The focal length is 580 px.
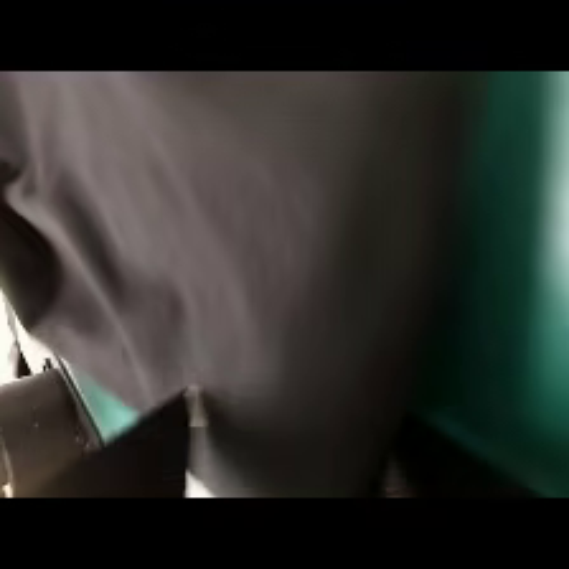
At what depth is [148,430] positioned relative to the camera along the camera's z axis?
13.2 cm

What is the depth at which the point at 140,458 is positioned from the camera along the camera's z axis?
0.12 meters

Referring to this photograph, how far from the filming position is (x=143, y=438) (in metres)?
0.13

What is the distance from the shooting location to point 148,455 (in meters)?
0.12

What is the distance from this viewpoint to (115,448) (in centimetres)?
12.3

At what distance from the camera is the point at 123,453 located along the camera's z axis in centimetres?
12.1

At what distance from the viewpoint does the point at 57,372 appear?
1.872 ft

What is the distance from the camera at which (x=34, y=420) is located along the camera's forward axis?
0.54 m

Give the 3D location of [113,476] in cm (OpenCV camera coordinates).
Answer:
(-2.6, 3.1, 11.1)

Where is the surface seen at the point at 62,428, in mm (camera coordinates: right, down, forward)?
(-176, 107, 555)

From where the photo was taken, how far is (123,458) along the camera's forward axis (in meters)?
0.12

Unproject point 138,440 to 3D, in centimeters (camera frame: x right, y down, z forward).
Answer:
(-2.4, 2.7, 12.6)
